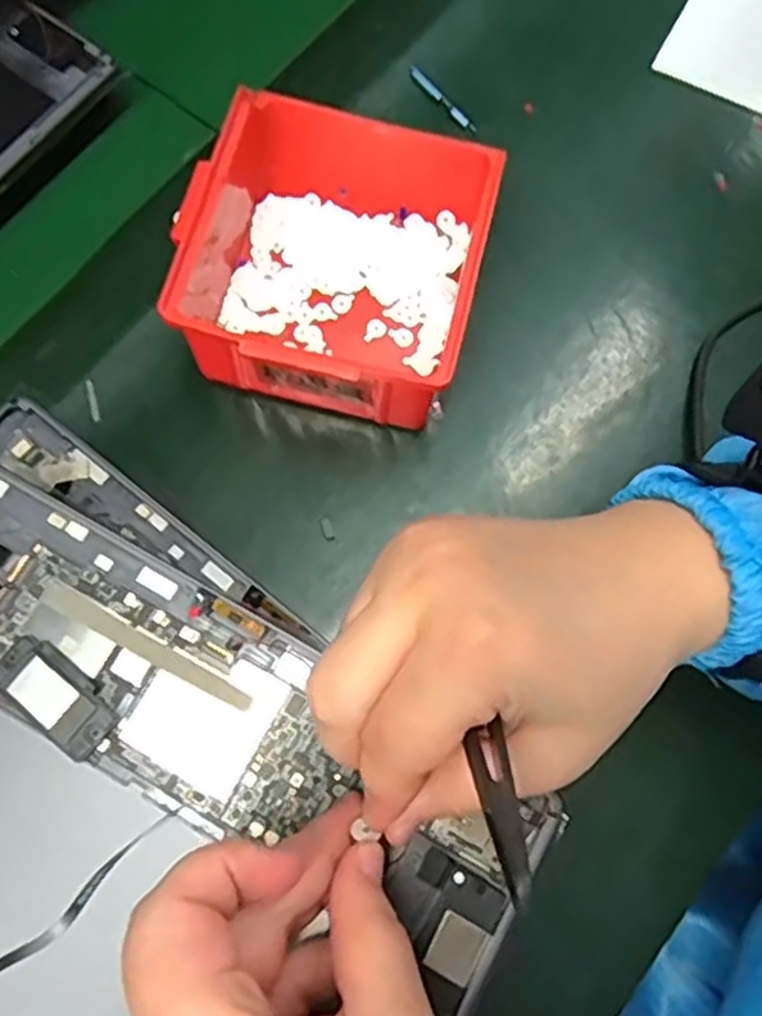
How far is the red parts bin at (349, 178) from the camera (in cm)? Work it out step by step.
Opposite edges: (172, 223), (475, 296)
Actual size ≈ 13.9 cm
Size in pixels = sqrt((475 - 172)^2 + (296 - 223)^2) = 312 px
Focal length ≈ 810 px
Distance = focal length * actual size / size in pixels = 810 * 13.9 / 312 = 36.1 cm
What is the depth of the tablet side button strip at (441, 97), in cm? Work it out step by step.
Opposite edges: (409, 69), (475, 133)
Actual size ≈ 4.8 cm
Size in pixels = sqrt((475 - 409)^2 + (133 - 69)^2) = 92 px
Distance = focal length * actual size / size in pixels = 810 * 4.8 / 92 = 42.3 cm
